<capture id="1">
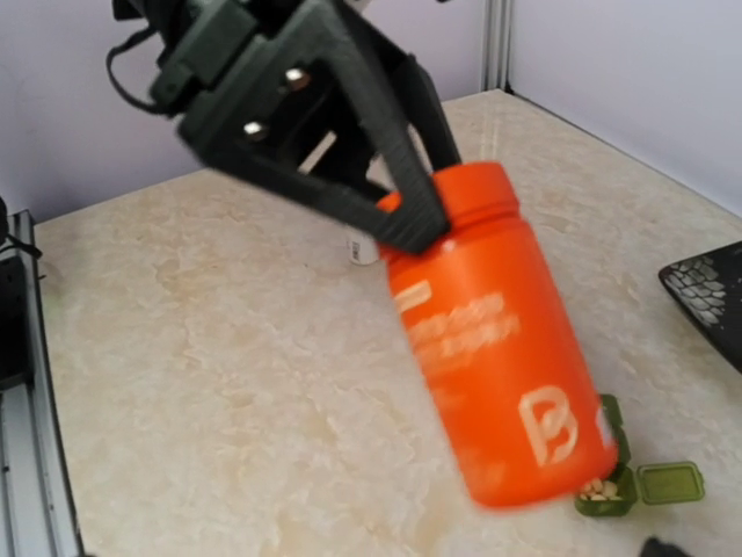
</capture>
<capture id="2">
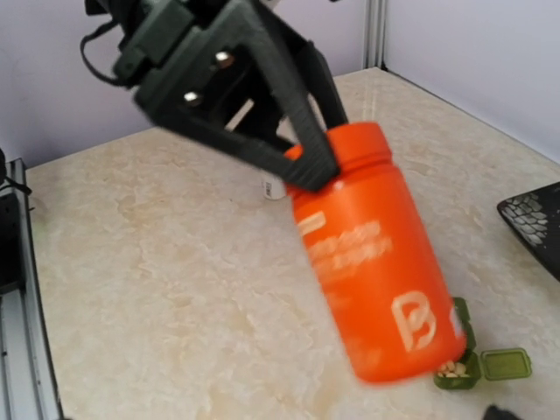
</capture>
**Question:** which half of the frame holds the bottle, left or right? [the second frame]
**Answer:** right

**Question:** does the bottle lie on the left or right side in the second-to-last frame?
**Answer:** right

